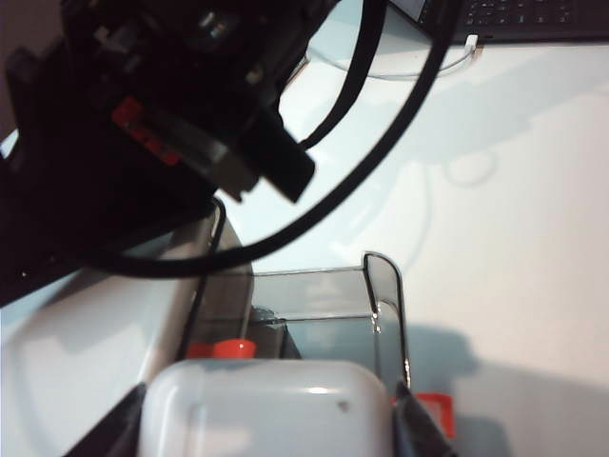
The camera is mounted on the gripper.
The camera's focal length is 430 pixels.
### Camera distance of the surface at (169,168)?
12.6cm.

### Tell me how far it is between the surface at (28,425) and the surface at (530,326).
24.8cm.

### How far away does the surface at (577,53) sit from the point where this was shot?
40.4cm.

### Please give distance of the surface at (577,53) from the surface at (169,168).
42.6cm.

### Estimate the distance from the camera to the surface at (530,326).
25.6cm.

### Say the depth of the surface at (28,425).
11.3cm.

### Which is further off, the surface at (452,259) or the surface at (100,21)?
The surface at (452,259).

